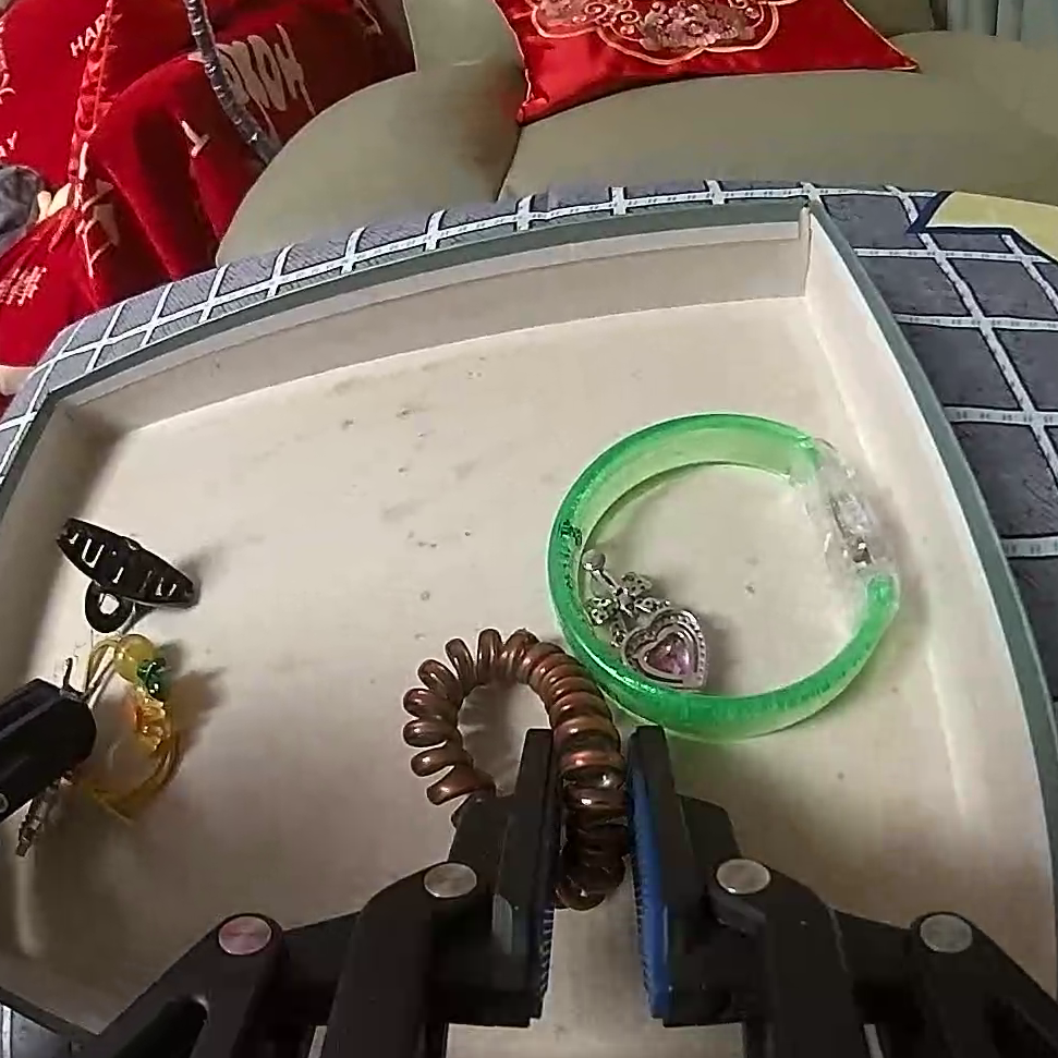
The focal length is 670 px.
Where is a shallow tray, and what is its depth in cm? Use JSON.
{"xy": [361, 465], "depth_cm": 18.2}
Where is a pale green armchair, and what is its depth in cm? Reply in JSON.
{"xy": [996, 117], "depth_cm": 40.7}
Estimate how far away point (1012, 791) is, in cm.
9.7
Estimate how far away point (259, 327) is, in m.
0.189
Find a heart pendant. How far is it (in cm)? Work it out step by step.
Location: (669, 647)
Endpoints: (630, 632), (706, 657)
Size in the image = √((706 - 630)² + (657 - 632)²) = 80 px
Actual size ≈ 1.6 cm
Depth = focal length × actual size / size in the image = 670 × 1.6 / 80 = 13.4 cm
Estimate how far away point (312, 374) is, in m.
0.207
